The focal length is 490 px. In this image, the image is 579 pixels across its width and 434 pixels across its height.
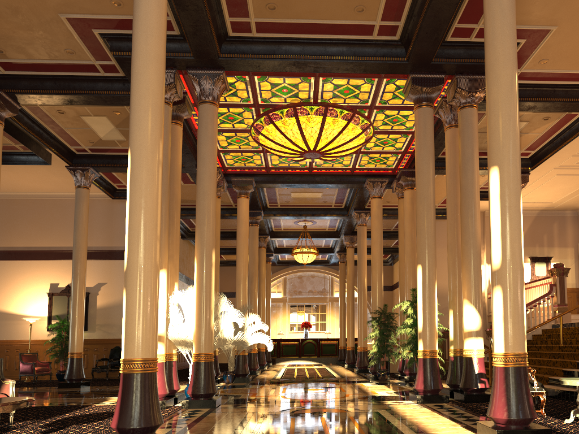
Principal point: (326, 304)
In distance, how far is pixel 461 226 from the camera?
8.99 metres

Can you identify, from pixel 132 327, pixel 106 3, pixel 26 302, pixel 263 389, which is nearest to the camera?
pixel 132 327

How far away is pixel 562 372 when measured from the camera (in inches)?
384

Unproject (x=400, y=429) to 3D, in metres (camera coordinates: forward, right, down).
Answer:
(5.92, 0.89, 1.51)

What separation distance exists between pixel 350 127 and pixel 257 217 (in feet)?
24.1

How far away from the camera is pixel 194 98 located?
10.1 meters

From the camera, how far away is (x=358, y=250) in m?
18.0

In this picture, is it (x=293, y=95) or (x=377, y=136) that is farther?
(x=377, y=136)

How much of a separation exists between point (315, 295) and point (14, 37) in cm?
2314

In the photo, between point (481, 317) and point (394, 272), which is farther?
point (394, 272)

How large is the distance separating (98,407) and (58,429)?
7.91 feet

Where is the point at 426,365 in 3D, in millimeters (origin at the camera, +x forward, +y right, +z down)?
(8575, 1731, 1061)

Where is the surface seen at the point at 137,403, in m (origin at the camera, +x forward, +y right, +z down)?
(4.90, -1.89, 0.99)

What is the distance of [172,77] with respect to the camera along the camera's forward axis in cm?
859

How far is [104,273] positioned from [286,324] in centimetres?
1467

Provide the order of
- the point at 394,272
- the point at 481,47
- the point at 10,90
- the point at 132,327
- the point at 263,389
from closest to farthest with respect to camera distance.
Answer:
the point at 132,327
the point at 481,47
the point at 10,90
the point at 263,389
the point at 394,272

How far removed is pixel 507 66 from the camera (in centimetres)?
545

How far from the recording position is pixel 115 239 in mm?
16761

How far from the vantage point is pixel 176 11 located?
7.21 metres

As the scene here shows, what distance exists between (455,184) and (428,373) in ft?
12.6

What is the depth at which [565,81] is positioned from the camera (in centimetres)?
980

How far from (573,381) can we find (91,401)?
8397mm
